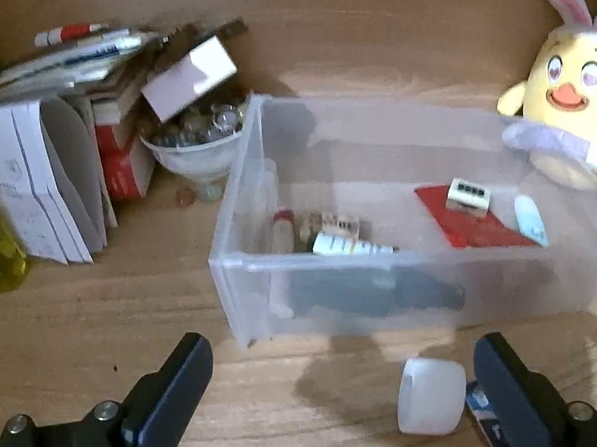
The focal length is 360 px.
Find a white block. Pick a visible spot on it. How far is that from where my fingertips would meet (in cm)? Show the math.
Where the fingertips would meet: at (342, 332), depth ≈ 13.1 cm
White block: at (469, 195), depth ≈ 27.0 cm
Forward = object depth - fingertip depth = 27.0 - 13.1 = 13.9 cm
Right of the fingertips ≈ 10.1 cm
Down from the fingertips ≈ -7.1 cm
Total distance = √(forward² + right² + down²) = √(13.9² + 10.1² + (-7.1)²) = 18.6 cm
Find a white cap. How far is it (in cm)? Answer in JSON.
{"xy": [431, 405], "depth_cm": 14.3}
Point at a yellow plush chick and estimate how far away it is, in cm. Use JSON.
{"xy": [588, 121], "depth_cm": 26.0}
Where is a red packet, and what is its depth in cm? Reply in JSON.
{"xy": [466, 225], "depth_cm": 26.2}
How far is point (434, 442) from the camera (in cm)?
16.1
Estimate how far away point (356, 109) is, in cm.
25.9
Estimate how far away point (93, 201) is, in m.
0.219
